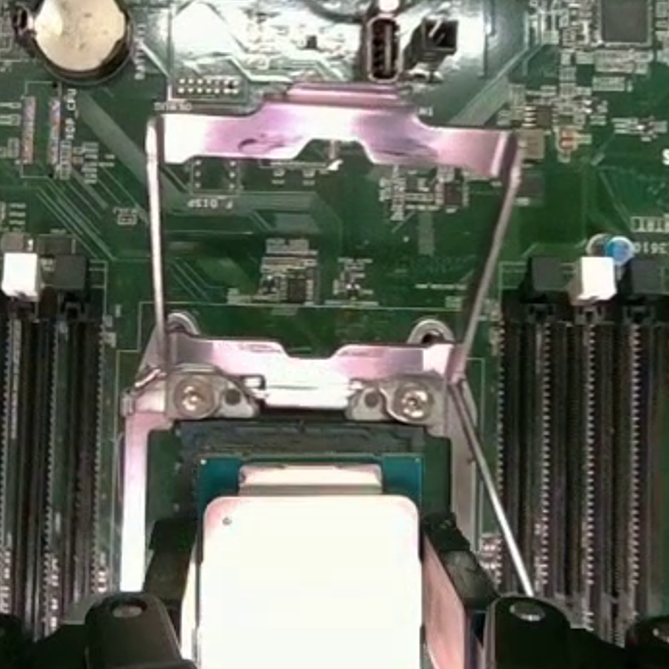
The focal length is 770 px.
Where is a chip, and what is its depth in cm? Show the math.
Pixel: (623, 12)
Endpoints: (600, 18), (648, 18)
Apparent span = 648 - 600 = 48 px
Real span ~ 1.1 cm
Depth = focal length * real span / apparent span = 770 * 1.1 / 48 = 17.6 cm
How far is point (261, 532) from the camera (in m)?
0.15
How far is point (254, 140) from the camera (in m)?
0.13
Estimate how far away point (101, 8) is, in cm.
16.6
